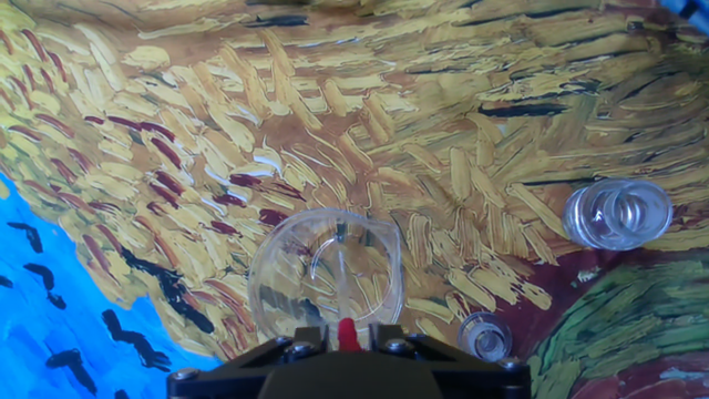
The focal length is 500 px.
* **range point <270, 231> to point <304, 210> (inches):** 1.2
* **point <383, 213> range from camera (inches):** 15.0
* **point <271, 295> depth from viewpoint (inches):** 15.0
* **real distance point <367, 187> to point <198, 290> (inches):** 6.0
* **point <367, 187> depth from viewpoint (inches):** 15.1
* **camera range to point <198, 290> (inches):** 15.3
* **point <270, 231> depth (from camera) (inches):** 15.3
